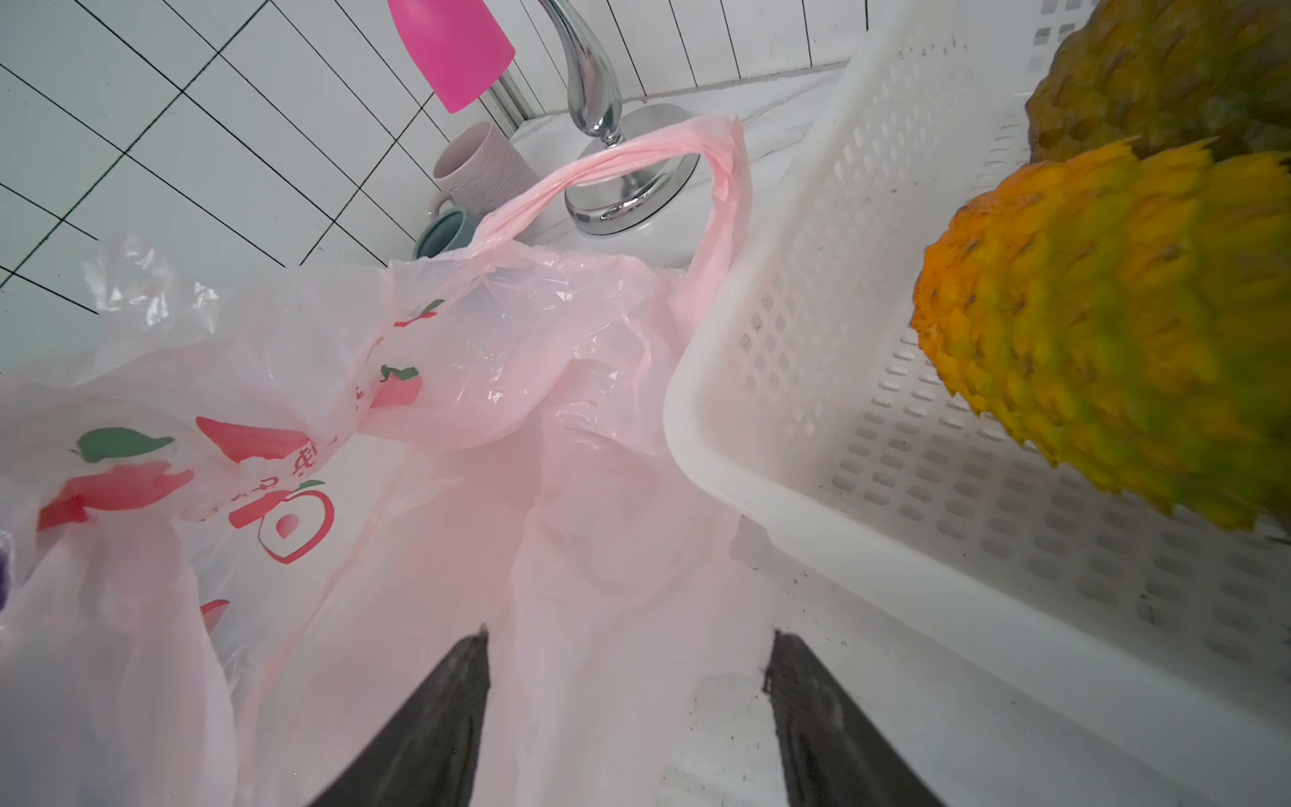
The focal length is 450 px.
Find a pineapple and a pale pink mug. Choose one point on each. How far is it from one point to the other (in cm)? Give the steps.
Pineapple: at (1105, 287), depth ≈ 12.6 cm
Pale pink mug: at (481, 175), depth ≈ 48.7 cm
Difference across the image ≈ 35.2 cm
Depth difference = 48.7 - 12.6 = 36.1 cm
Total distance = sqrt(difference across the image^2 + depth difference^2) = sqrt(35.2^2 + 36.1^2) = 50.4 cm
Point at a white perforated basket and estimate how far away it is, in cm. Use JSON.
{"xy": [1123, 609], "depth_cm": 16.4}
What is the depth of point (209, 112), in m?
0.480
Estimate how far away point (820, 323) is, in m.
0.226
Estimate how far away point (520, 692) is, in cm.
25.5
